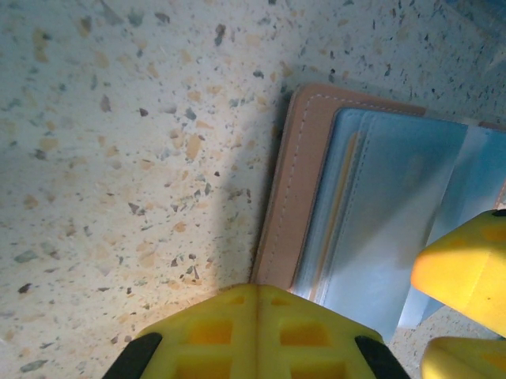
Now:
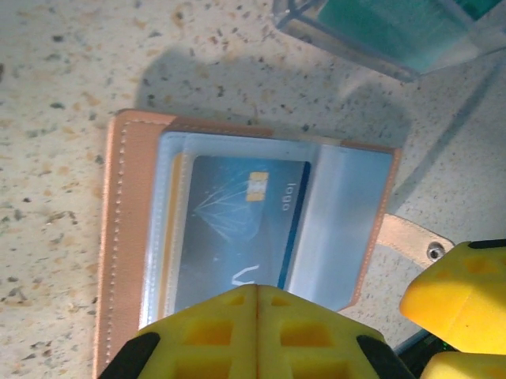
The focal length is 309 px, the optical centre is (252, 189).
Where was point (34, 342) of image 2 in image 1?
hidden
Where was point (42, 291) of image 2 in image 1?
[211, 271]
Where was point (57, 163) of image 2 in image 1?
[247, 136]
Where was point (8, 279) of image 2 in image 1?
[189, 256]
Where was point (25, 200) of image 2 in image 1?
[216, 173]
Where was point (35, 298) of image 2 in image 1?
[205, 277]
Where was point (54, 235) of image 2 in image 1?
[231, 213]
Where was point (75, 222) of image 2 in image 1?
[249, 201]
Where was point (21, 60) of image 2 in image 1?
[240, 22]
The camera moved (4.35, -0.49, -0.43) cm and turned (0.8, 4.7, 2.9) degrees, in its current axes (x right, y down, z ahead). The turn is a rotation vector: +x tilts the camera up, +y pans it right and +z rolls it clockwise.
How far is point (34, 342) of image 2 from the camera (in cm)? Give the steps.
Match in image 1: hidden, so can't triangulate
Depth by eye ≈ 9.0 cm
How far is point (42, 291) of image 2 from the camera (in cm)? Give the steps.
Match in image 1: (211, 271)
Lens distortion: small
Corrected for the turn = (211, 271) rotated by (-0.8, -4.7, -2.9) degrees = (189, 279)
Disparity in x = 189 - 42 = 147 px
Pixels from centre = 189 - 252 = -63 px
Depth = (focal length * move right - pixels from centre * move ahead) / disparity = (309 * 4.35 - (-63) * (-0.43)) / 147 = (1344.15 - 27.09) / 147 = 1317.06 / 147 = 9.0 cm
